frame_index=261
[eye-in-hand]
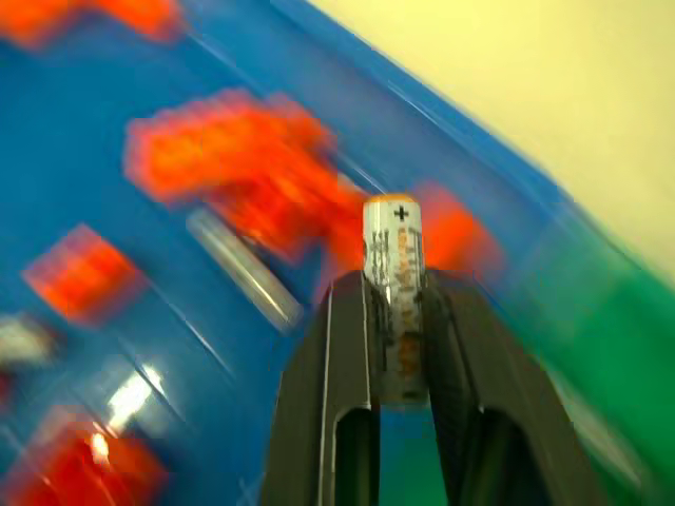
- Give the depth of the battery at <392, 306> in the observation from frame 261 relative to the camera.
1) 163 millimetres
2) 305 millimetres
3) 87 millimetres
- 3
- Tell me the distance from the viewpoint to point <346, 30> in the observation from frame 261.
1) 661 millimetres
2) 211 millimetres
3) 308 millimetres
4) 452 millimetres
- 2
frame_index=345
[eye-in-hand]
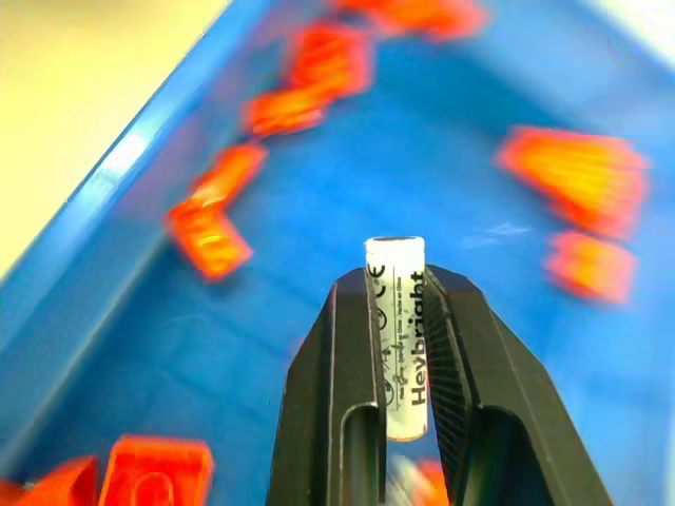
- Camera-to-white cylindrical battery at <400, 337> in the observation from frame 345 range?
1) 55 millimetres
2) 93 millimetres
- 2
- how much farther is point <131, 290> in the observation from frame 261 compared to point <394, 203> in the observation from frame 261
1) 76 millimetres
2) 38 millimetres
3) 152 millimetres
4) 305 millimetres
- 1
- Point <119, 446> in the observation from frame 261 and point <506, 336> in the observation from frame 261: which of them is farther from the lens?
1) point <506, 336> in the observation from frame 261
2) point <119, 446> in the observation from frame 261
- 2
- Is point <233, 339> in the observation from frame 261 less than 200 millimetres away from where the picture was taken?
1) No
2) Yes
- 2
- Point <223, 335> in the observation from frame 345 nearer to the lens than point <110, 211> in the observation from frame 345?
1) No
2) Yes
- 1
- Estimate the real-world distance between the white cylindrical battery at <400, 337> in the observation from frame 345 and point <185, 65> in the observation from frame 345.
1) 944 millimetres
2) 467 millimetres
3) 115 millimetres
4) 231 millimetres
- 3
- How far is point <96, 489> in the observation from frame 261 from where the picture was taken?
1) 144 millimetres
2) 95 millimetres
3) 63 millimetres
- 1
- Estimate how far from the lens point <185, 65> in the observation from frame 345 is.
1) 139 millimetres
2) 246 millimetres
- 1
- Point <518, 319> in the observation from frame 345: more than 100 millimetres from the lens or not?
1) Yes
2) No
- 1
